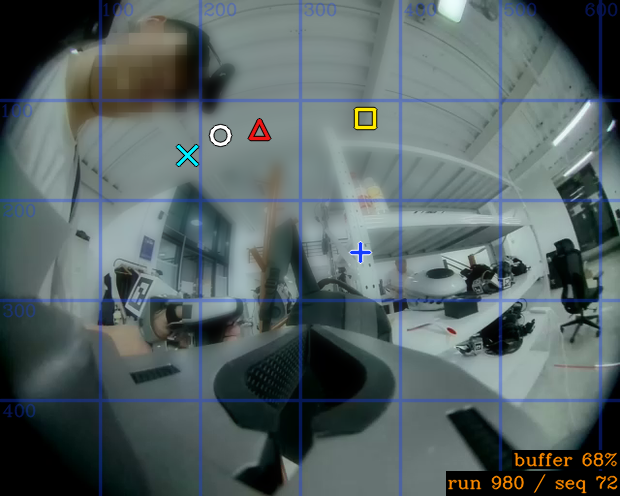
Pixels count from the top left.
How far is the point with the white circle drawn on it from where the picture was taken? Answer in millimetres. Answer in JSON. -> {"answer_mm": 1174}
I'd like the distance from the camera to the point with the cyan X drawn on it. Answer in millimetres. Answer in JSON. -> {"answer_mm": 1187}
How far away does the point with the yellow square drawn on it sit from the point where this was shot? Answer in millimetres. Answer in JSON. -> {"answer_mm": 1087}
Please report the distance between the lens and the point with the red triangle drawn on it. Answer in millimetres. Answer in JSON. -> {"answer_mm": 1226}
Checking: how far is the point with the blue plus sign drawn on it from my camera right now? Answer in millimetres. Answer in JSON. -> {"answer_mm": 408}
